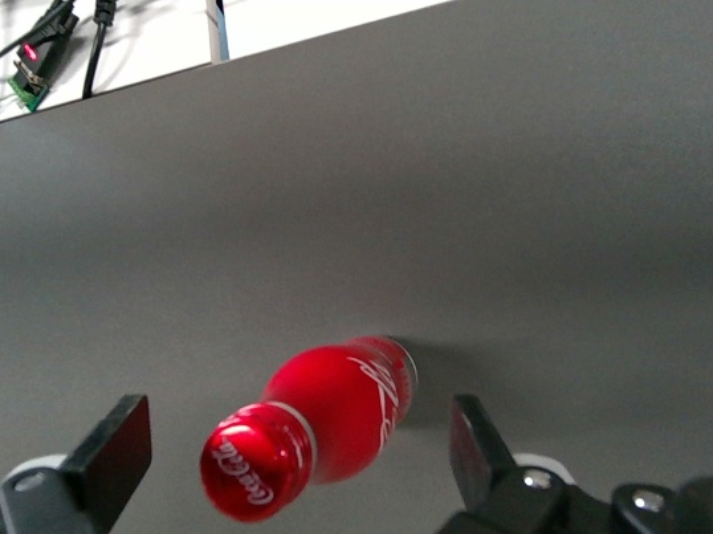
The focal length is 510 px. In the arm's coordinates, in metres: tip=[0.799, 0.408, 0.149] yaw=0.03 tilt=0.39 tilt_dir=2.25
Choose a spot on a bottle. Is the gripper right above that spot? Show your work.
Bottle: pixel (321, 424)
Going straight down, the gripper lands at: (294, 404)
Error right in the picture ≈ 0.007 m
Error up in the picture ≈ -0.006 m
Picture right, in the arm's axes = (cos(yaw), sin(yaw)) = (cos(0.03), sin(0.03)) = (1.000, 0.030)
Picture up, in the arm's axes = (-sin(yaw), cos(yaw)) = (-0.030, 1.000)
Move = error right · picture right + error up · picture up = 0.007 · (1.000, 0.030) + (-0.006) · (-0.030, 1.000) = (0.007, -0.006) m
Target = tip + move = (0.799, 0.408) + (0.007, -0.006) = (0.806, 0.402) m
Distance to move = √(0.007² + (-0.006)²) = 0.009 m
Lined up (within 0.02 m)? 0.009 < 0.02, so yes
